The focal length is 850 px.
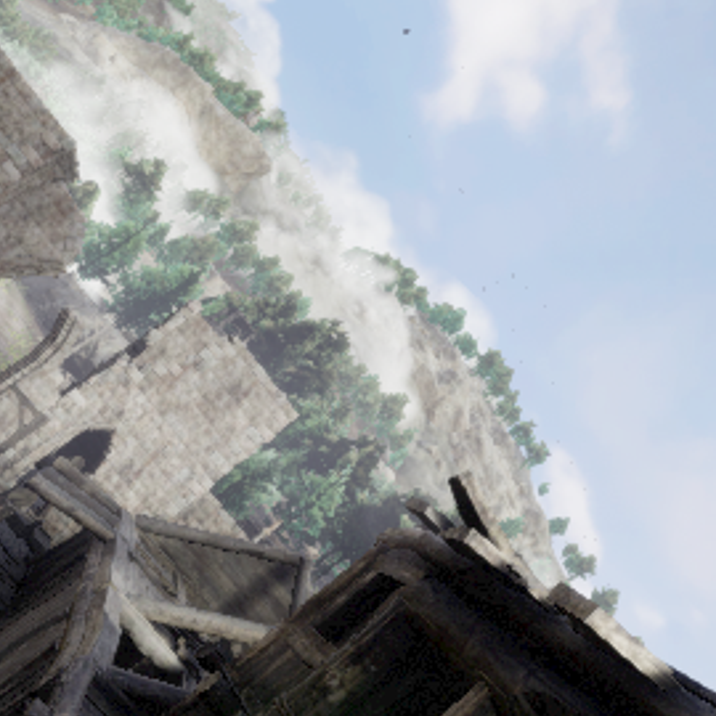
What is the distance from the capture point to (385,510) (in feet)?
234

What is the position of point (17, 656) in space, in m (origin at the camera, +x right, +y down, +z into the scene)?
(-6.02, 5.39, 16.32)

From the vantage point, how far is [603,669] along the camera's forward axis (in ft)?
18.5

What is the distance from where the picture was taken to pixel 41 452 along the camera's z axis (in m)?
32.8

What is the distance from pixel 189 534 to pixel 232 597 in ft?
8.15

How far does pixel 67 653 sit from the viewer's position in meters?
13.9

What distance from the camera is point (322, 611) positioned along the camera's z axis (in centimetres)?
1059

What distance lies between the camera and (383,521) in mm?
71199

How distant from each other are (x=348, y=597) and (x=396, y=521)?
6207 centimetres

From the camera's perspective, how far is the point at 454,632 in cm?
756

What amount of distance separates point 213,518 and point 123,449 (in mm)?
4782

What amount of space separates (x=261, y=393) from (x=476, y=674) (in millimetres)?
28444

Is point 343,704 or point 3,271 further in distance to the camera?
point 3,271

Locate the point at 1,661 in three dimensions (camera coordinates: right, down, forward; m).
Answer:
(-6.44, 5.61, 16.72)

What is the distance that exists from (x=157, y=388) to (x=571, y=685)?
95.5 feet

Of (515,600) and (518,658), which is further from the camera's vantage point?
(515,600)

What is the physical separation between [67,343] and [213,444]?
652 centimetres

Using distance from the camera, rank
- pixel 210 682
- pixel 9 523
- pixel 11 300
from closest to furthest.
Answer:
pixel 210 682 < pixel 9 523 < pixel 11 300

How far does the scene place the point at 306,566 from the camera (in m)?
27.3

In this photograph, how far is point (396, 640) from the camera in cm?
859

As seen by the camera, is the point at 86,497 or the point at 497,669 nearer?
the point at 497,669

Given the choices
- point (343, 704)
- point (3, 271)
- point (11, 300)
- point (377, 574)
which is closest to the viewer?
point (343, 704)

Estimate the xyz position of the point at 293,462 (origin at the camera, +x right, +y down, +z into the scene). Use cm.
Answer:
(-540, 947, 7828)
